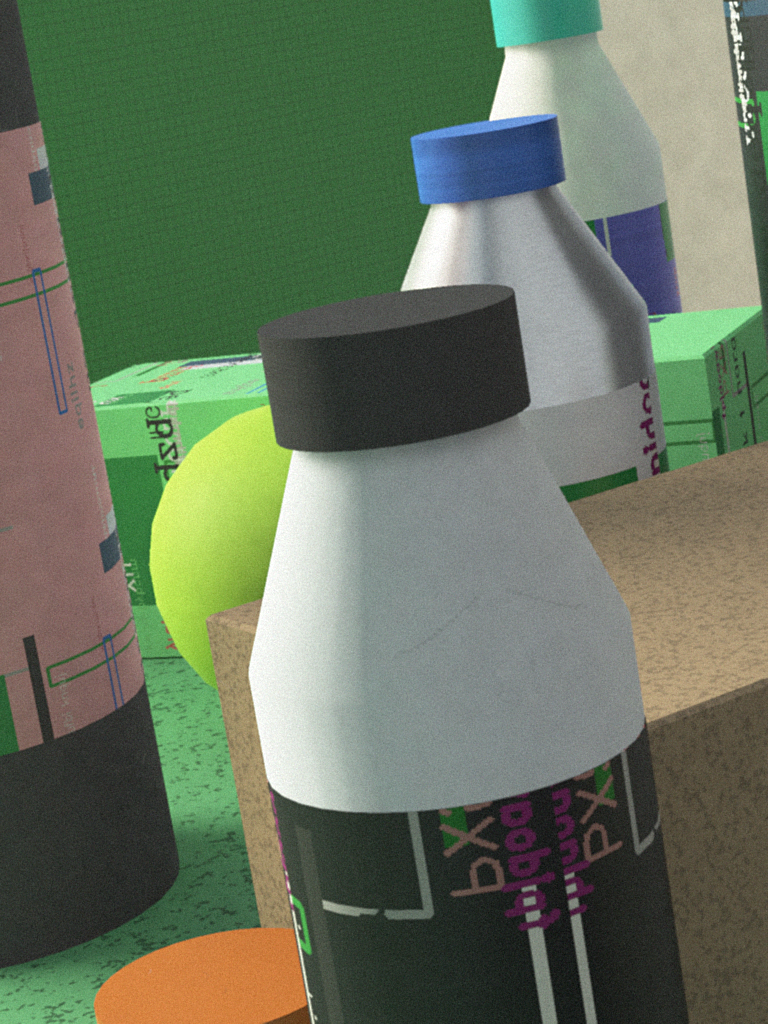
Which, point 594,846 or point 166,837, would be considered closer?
point 594,846

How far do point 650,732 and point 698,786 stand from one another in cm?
1.2

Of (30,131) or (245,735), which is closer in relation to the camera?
(245,735)

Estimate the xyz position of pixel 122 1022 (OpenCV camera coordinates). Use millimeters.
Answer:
(-40, 77, 373)

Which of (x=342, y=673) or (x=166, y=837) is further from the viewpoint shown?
(x=166, y=837)

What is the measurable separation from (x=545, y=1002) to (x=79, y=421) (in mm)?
211

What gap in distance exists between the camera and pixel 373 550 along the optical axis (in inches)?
10.75

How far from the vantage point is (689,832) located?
12.76 inches

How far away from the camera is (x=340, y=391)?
0.890 feet

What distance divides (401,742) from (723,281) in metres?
3.468

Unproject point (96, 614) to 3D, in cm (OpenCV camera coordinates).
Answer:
(-5.4, 1.9, 46.3)

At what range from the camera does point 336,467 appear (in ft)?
0.906

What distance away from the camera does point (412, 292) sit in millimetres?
295

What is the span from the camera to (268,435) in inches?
21.69

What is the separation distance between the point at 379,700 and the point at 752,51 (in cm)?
25.3

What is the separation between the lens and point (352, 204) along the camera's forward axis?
3590 mm

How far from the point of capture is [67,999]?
437mm

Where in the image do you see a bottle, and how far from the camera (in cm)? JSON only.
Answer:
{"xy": [449, 689], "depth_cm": 27.0}
